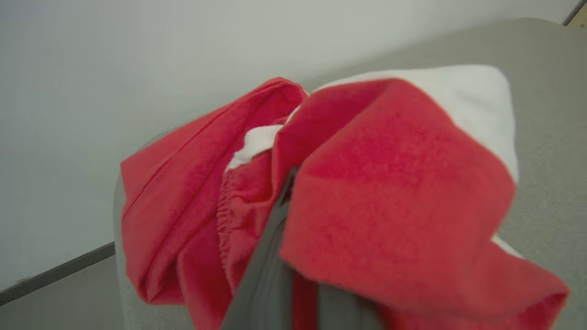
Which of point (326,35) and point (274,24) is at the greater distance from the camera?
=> point (326,35)
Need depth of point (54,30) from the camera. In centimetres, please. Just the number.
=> 20.2
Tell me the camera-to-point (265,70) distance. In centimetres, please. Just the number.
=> 34.1
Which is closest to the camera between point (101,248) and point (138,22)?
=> point (138,22)
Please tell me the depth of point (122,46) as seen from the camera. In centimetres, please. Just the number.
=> 24.1
